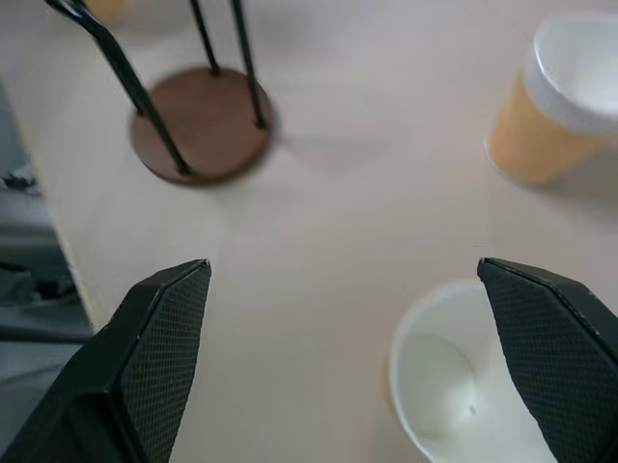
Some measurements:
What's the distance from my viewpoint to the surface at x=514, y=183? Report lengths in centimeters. 27.1 cm
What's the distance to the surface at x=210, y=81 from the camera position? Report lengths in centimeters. 29.4 cm
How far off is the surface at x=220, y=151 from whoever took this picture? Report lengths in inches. 10.6 in
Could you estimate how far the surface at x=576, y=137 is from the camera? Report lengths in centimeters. 21.2 cm
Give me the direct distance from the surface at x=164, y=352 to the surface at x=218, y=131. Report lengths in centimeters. 22.8 cm
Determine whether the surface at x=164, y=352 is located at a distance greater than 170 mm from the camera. no
